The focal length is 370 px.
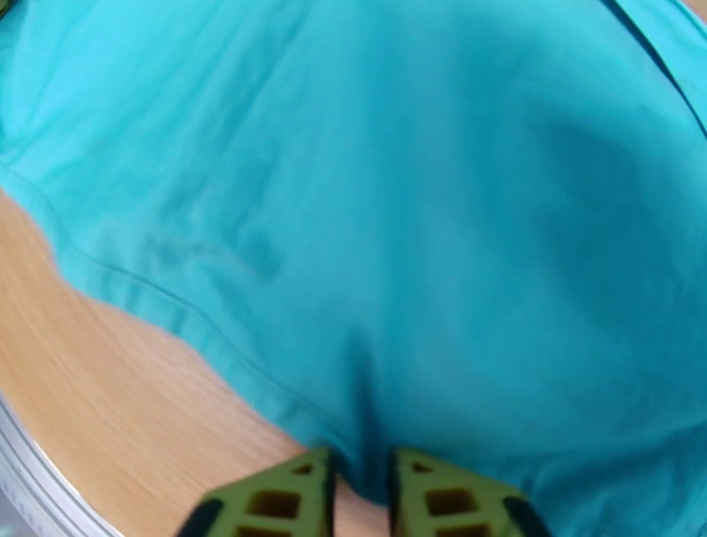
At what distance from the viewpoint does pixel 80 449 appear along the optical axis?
0.369ft

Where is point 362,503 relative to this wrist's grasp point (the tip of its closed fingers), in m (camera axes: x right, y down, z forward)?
(-0.003, 0.025, 0.014)

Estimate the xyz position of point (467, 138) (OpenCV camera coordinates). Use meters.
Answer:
(0.028, -0.038, 0.094)

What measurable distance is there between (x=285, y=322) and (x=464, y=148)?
68mm

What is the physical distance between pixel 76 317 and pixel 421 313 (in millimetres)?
127

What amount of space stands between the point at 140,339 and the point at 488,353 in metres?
0.110

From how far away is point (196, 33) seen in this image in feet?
0.313

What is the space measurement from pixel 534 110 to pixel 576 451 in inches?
4.23

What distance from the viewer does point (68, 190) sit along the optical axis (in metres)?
0.102

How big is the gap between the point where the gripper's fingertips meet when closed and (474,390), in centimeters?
3.3

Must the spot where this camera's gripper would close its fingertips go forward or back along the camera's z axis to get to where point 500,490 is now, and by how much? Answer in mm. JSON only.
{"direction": "back", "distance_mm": 26}

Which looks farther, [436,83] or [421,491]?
[436,83]

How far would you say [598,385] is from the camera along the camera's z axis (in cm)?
9.4

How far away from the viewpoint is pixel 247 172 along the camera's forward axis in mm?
98

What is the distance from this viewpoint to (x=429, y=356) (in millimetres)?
97

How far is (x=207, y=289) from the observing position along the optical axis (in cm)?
10.1

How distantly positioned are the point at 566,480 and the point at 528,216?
86mm

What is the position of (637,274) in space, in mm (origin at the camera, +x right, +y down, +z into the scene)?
(85, -1, 92)

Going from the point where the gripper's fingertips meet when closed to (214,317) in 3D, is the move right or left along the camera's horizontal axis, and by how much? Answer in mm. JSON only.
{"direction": "left", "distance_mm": 46}

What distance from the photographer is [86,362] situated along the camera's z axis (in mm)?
109

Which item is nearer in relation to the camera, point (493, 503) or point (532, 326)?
point (493, 503)

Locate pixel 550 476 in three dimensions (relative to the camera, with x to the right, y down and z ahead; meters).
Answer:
(0.060, 0.065, 0.095)

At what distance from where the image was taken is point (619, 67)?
8.8cm

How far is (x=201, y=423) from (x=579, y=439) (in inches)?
4.84
